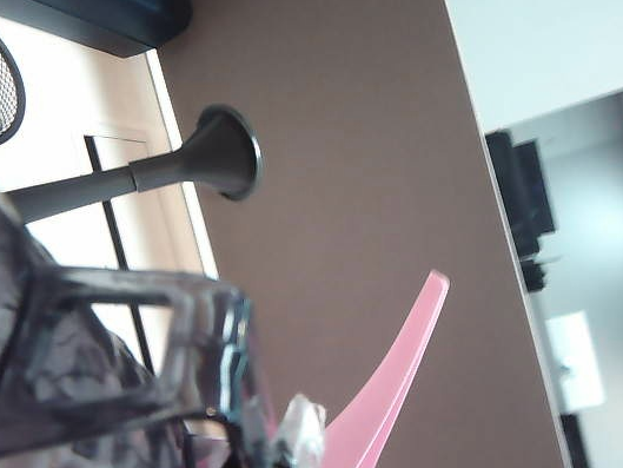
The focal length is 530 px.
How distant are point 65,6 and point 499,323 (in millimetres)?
485

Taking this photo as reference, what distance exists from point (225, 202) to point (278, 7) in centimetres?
21.6

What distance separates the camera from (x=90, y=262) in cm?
48.5

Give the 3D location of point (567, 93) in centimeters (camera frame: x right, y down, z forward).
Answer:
(91.9, -50.4, 194.2)

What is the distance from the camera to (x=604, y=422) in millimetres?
3676

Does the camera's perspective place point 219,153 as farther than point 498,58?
No

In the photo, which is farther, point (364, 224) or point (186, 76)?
point (186, 76)

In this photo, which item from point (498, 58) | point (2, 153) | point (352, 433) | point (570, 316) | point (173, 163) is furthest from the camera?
point (570, 316)

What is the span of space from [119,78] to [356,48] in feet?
0.852

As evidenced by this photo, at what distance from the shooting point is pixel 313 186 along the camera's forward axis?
57.1cm

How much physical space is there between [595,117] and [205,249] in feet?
12.340

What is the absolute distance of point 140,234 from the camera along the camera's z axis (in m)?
0.555

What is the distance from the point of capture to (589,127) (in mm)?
3696

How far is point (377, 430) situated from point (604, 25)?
1.946 metres

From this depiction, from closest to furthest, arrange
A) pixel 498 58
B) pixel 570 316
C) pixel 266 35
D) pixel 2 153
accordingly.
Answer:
pixel 2 153
pixel 266 35
pixel 498 58
pixel 570 316

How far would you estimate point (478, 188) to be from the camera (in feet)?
1.658

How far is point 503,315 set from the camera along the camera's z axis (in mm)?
508

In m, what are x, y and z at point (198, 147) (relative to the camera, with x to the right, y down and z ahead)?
(-0.061, -0.047, 0.291)

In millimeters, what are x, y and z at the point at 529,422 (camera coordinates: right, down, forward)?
(206, 179, 507)

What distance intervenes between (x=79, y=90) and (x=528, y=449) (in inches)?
21.80

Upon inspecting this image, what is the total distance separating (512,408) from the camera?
1.680ft

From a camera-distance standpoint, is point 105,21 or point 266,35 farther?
point 266,35

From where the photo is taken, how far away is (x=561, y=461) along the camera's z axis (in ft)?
1.641
